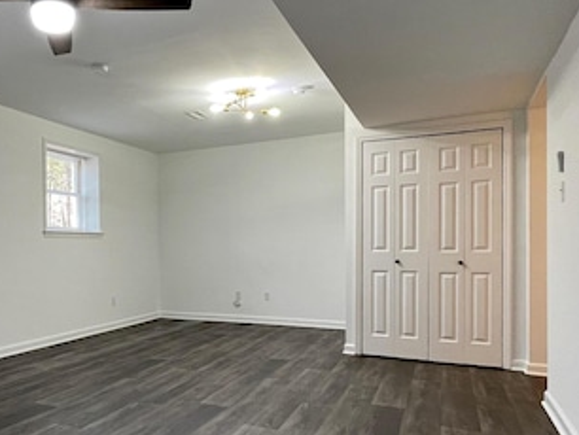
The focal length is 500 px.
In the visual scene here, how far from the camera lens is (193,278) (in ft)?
24.0

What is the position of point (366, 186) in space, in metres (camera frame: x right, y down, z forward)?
(0.67, -0.28, 5.27)

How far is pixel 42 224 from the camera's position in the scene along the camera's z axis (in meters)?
5.12

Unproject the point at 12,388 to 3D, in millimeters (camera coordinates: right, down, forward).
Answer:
(-2137, 1329, 3413)

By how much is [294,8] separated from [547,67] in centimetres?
203

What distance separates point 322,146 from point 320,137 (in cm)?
13

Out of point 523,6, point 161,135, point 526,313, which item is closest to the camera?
point 523,6

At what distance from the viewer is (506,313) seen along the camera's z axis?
15.9ft

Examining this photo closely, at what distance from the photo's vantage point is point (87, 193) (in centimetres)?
613

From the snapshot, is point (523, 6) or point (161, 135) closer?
point (523, 6)

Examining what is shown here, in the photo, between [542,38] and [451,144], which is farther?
[451,144]

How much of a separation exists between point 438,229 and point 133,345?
329 cm

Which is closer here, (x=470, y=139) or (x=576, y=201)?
(x=576, y=201)

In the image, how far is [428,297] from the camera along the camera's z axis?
5.05 meters

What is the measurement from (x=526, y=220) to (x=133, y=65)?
11.5 feet

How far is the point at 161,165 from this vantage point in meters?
7.55

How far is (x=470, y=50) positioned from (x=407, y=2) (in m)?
0.88

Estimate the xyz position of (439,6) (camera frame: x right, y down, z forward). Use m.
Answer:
(0.65, -0.97, 2.68)

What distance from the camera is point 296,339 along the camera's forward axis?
590 centimetres

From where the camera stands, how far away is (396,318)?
5.12m

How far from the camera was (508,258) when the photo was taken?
4.88 meters

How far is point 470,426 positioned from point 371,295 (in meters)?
2.05

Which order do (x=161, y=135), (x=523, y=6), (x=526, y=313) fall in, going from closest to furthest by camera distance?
(x=523, y=6)
(x=526, y=313)
(x=161, y=135)
